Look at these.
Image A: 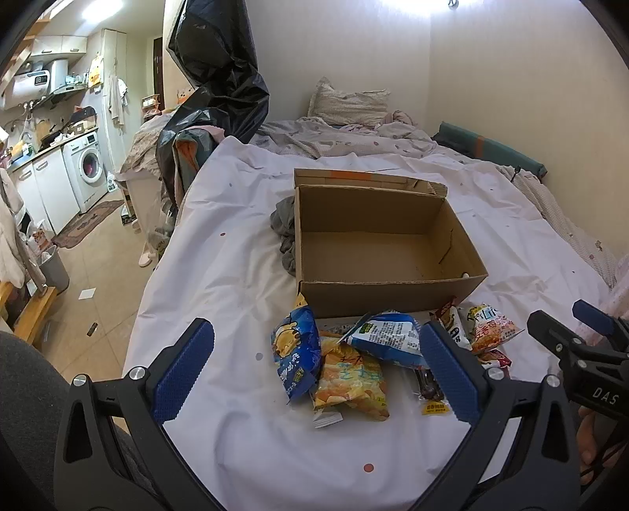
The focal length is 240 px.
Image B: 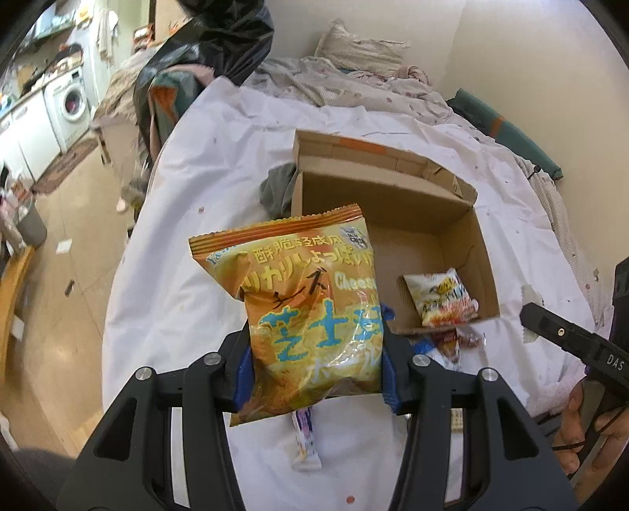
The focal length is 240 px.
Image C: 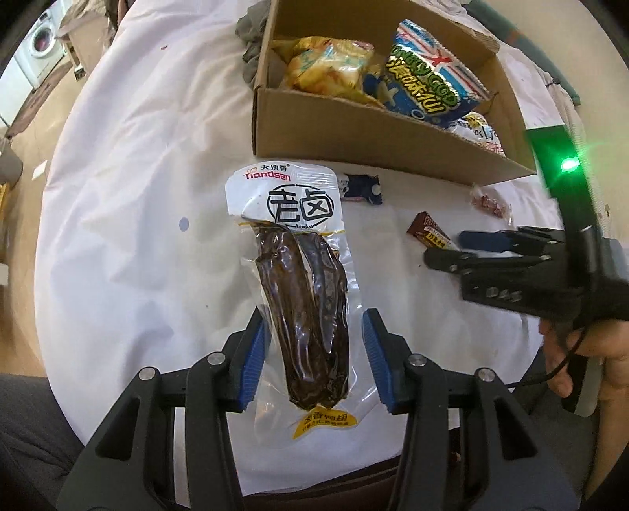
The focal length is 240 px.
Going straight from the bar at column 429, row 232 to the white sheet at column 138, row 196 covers 25.4 centimeters.
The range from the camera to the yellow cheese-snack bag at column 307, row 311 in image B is 8.5 centimeters.
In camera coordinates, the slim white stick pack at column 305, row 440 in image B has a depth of 19.7 centimeters.
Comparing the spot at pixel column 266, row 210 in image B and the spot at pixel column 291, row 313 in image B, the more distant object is the spot at pixel column 266, row 210 in image B.
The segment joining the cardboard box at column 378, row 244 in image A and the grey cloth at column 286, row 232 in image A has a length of 17.8 centimeters.
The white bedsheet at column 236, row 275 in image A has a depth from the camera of 39.2 centimeters.
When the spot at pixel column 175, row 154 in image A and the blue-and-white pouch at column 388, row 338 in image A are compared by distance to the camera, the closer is the blue-and-white pouch at column 388, row 338 in image A.
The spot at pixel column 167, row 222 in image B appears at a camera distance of 32.3 centimeters.
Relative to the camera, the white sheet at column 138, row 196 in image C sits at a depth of 15.3 centimeters.
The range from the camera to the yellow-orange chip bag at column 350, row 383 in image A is 21.6 centimeters.
